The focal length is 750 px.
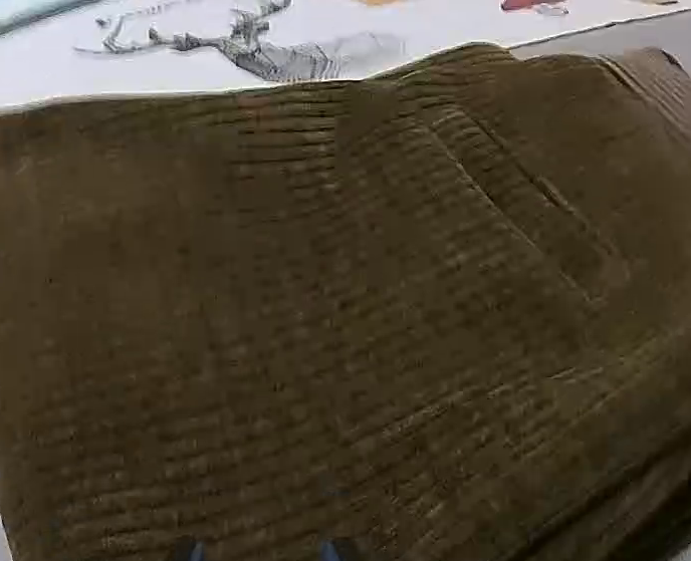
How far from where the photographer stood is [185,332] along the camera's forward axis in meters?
0.21

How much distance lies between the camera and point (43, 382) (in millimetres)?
198

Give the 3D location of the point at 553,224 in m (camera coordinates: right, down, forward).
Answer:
(0.072, -0.020, 0.251)

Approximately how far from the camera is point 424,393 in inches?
7.84

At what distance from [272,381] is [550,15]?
0.51 meters

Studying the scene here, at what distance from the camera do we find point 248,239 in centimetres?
24.0

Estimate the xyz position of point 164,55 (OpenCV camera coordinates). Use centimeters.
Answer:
(-13.2, -17.2, 53.6)

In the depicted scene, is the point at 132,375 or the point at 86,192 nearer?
the point at 132,375

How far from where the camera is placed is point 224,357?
205 millimetres

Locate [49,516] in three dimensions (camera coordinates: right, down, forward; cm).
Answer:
(-7.2, 5.6, 16.5)

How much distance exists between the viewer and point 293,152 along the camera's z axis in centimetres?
27.1

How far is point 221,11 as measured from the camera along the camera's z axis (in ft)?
2.00

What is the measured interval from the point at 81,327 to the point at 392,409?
0.09 m

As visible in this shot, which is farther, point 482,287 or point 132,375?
point 482,287

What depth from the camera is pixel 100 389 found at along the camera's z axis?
19.6 cm

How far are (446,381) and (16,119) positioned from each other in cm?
19.9

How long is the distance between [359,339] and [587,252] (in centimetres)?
8.6

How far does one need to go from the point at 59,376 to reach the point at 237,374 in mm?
51

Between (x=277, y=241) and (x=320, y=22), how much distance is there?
0.39m

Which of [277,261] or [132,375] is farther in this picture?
[277,261]

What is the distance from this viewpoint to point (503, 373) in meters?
0.21
